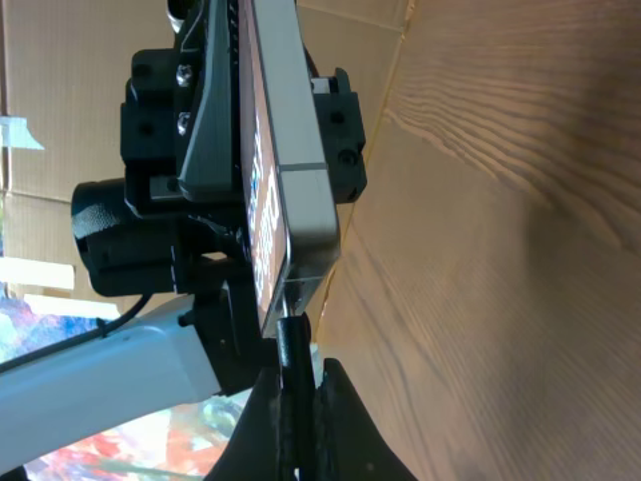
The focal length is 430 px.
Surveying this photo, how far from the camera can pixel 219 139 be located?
145mm

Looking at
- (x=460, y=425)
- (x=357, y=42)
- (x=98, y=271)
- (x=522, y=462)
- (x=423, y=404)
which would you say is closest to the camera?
(x=98, y=271)

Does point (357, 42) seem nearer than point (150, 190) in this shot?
No

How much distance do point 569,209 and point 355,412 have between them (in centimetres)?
28.1

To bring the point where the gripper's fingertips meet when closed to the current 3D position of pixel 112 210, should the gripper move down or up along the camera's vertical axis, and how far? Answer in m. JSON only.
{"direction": "up", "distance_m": 0.051}

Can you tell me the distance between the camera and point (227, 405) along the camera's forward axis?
0.96 metres

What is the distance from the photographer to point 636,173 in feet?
0.84

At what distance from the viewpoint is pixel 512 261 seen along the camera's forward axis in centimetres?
34.7

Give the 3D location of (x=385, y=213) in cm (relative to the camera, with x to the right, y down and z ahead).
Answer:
(9.2, -3.9, 63.2)

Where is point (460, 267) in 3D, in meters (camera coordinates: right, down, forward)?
(0.130, 0.026, 0.418)

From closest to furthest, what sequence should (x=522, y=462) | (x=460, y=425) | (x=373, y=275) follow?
(x=522, y=462), (x=460, y=425), (x=373, y=275)

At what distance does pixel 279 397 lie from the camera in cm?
8.1

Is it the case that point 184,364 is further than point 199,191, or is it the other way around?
point 184,364

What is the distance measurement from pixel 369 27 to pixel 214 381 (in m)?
0.62

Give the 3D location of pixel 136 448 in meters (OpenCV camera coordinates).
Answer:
(-0.432, 0.488, 0.986)

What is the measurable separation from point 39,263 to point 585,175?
2.765ft

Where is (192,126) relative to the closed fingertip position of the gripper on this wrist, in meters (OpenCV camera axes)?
(-0.038, -0.074, 0.054)

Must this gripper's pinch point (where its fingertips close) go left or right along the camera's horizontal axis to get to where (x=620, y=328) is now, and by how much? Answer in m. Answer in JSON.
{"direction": "right", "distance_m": 0.171}

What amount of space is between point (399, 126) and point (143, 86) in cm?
51.9

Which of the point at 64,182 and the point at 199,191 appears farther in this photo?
the point at 64,182

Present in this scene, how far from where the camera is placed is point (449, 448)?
1.255 ft

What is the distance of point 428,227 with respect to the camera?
1.632 ft

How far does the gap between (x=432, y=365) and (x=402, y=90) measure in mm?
411

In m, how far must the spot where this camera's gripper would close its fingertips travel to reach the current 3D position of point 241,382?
0.17

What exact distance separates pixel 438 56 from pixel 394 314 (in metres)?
0.33

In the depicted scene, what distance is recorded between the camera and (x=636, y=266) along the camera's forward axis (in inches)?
9.71

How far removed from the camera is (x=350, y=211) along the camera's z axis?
80.0cm
